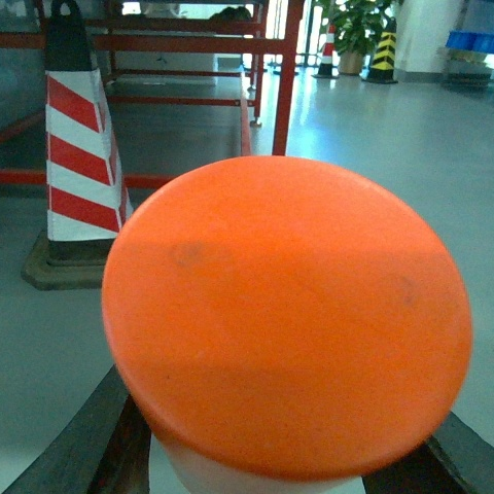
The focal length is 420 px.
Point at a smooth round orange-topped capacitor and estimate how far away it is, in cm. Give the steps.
Position in the image: (288, 309)
Endpoints: (210, 164), (365, 474)
Apparent size = √((365 − 210)² + (474 − 164)²) = 347 px
Physical size ≈ 5.6 cm
Depth = focal length × physical size ÷ apparent size = 420 × 5.6 ÷ 347 = 6.8 cm
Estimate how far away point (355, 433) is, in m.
0.064
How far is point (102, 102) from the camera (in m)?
1.035
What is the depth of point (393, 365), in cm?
6.8
